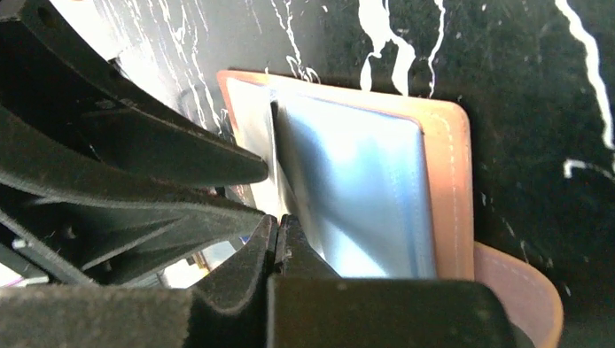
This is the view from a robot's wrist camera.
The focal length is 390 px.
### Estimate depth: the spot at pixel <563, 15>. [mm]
66 millimetres.

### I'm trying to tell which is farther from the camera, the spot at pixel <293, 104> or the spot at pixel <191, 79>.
The spot at pixel <191, 79>.

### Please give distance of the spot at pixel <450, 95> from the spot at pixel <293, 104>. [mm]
68 millimetres.

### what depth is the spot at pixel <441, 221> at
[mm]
104 millimetres.

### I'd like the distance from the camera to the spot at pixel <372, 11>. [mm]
101 millimetres.

